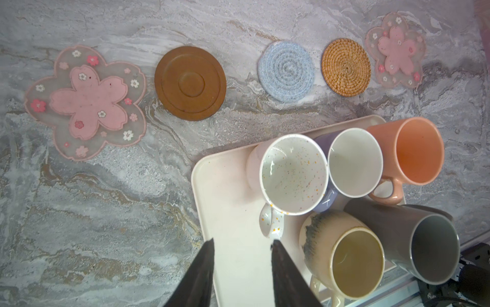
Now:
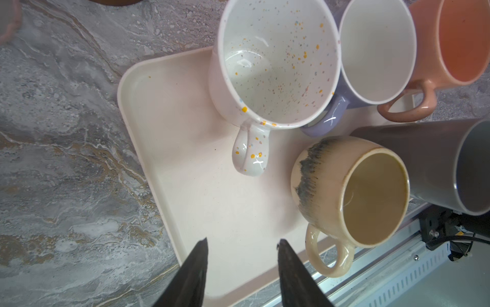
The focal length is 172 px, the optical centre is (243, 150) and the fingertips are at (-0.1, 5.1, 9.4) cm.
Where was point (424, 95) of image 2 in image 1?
[393, 189]
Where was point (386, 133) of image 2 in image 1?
[374, 209]
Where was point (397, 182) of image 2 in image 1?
[375, 251]
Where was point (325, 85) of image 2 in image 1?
[319, 187]
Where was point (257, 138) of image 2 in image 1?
[277, 218]
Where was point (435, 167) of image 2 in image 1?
[400, 244]
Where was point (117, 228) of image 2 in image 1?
[176, 262]
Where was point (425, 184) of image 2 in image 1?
[396, 255]
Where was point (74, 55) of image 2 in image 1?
[168, 150]
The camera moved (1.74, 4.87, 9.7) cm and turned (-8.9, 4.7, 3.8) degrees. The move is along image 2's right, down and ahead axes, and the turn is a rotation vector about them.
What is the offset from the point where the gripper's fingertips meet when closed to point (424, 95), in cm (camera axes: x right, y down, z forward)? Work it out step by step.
In image 1: (393, 189)
Lens distortion: small, but non-square pixels can throw off triangulation
Estimated depth ≈ 16.7 cm
Right of the camera ≈ 17.7 cm
Down from the camera ≈ -5.0 cm
Offset = (right, down, depth) − fingertips = (17.7, -5.0, 16.7) − (-0.1, 5.1, 9.4) = (17.8, -10.1, 7.3) cm
Is that point where the fingertips would close? no
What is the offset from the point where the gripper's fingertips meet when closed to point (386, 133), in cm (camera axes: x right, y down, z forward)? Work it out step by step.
In image 1: (374, 209)
Lens distortion: small, but non-square pixels can throw off triangulation
Estimated depth ≈ 20.2 cm
Right of the camera ≈ 16.8 cm
Down from the camera ≈ -1.8 cm
Offset = (right, down, depth) − fingertips = (16.8, -1.8, 20.2) − (-0.1, 5.1, 9.4) = (16.9, -6.9, 10.8) cm
Is that point where the fingertips would close? no
